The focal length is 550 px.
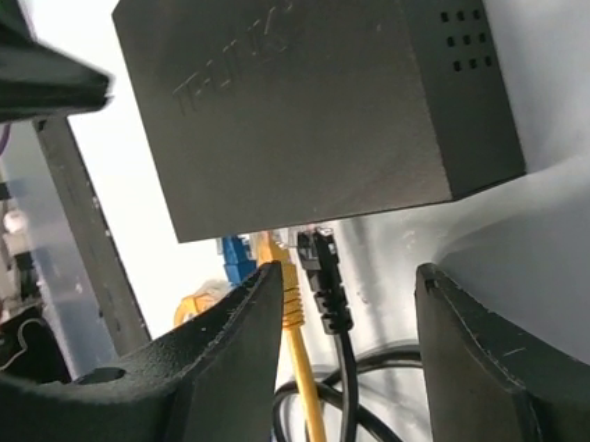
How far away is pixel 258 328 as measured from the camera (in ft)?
0.363

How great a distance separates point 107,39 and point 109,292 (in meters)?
0.238

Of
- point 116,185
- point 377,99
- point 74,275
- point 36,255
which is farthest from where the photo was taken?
point 36,255

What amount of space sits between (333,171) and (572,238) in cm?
5.4

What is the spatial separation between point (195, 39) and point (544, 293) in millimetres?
124

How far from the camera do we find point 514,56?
0.106 meters

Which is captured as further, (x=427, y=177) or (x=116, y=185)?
(x=116, y=185)

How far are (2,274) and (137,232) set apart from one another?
0.845m

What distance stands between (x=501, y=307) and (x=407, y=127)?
0.172 ft

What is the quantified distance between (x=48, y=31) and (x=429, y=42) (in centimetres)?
41.8

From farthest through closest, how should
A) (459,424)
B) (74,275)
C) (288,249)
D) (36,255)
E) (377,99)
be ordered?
(36,255)
(74,275)
(288,249)
(377,99)
(459,424)

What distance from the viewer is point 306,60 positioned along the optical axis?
0.408 feet

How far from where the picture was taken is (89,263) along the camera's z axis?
1.699ft

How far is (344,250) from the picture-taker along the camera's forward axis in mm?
175

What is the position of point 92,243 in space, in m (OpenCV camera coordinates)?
(-0.173, 0.020, 0.491)

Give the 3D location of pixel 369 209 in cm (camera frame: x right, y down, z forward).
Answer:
(1.7, -0.3, 12.0)

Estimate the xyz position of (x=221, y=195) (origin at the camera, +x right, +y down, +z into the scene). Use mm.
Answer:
(-24, -8, 183)

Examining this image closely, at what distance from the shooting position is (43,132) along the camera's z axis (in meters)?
0.549

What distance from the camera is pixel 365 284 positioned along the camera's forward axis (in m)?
0.170

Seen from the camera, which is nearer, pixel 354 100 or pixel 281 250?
pixel 354 100

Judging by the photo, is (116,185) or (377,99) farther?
(116,185)

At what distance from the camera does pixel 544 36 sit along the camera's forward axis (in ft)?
0.325

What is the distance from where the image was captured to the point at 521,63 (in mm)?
105
